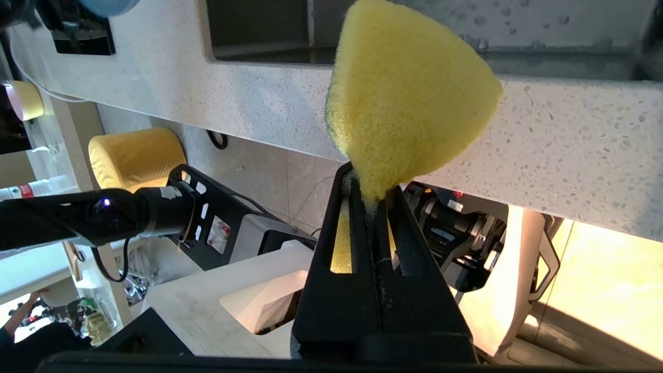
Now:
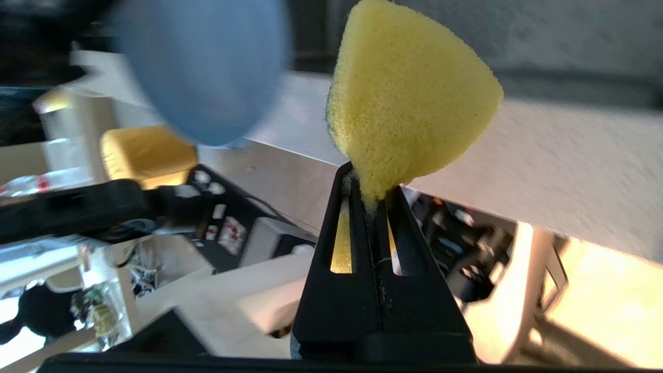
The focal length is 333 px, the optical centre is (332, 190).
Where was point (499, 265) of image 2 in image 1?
[493, 253]
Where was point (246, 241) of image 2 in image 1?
[234, 239]
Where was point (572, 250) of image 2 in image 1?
[562, 231]
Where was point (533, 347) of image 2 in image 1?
[529, 332]
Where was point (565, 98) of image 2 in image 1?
[543, 74]
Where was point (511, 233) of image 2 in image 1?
[503, 220]
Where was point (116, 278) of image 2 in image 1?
[108, 285]
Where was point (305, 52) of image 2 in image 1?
[287, 44]
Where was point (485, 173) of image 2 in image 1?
[467, 155]
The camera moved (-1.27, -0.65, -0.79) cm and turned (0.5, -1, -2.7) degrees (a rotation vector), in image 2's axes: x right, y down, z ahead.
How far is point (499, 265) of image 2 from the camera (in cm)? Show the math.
Same point in image 1: (493, 253)
Lens distortion: small
Corrected for the turn = (493, 253) rotated by (-0.5, 1, 2.7) degrees = (497, 264)
Parallax in x = 497 - 499 = -2 px, too small to triangulate
Estimated depth: about 99.8 cm
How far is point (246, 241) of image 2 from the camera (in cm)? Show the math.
Same point in image 1: (234, 239)
Lens distortion: small
Corrected for the turn = (234, 239) rotated by (-0.5, 1, 2.7) degrees = (238, 237)
Parallax in x = 238 - 246 = -8 px, too small to triangulate
Estimated depth: about 55.8 cm
